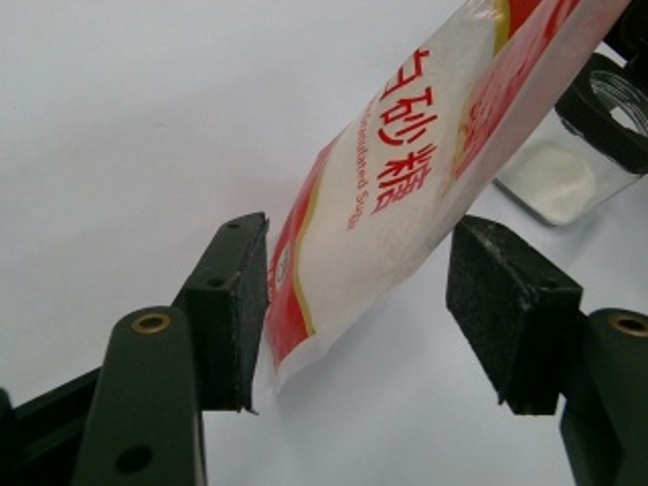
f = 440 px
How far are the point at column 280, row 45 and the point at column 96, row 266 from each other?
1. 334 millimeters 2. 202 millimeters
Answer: 2
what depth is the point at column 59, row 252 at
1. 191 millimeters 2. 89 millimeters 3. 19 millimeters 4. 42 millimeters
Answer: 1
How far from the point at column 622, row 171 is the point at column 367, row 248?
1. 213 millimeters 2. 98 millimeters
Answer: 1
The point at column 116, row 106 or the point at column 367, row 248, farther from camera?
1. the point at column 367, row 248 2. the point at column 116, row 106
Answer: 2
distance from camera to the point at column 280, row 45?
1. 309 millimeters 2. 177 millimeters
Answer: 1
